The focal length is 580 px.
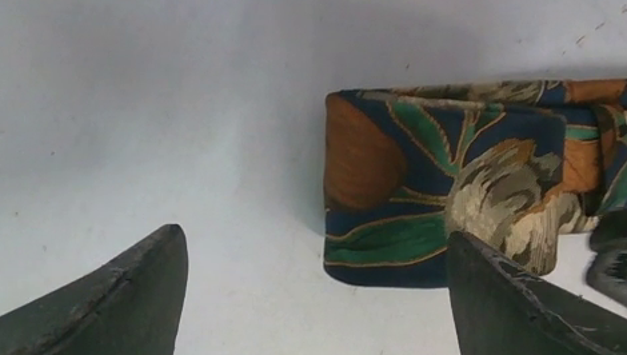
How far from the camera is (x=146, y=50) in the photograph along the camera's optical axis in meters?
0.17

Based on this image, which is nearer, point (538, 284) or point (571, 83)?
point (538, 284)

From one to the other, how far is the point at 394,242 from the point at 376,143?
0.03m

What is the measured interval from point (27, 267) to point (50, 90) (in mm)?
52

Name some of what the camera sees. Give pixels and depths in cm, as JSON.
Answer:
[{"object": "pale table", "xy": [19, 55], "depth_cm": 15.7}]

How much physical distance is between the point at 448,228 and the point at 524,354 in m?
0.07

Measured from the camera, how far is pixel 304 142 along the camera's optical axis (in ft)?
0.63

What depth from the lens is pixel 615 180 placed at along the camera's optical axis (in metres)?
0.22

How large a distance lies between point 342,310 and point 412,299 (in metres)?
0.03

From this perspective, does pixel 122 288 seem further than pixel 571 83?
No

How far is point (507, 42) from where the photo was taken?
215 mm

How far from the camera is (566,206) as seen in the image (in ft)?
0.74

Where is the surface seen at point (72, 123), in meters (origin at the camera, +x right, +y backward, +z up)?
(-0.069, -0.165, 0.015)

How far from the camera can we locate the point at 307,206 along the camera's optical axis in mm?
196

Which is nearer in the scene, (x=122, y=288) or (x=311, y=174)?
(x=122, y=288)

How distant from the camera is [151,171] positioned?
0.573ft

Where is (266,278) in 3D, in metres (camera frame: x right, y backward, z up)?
(-0.016, -0.194, -0.034)

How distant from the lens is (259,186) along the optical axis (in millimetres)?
188
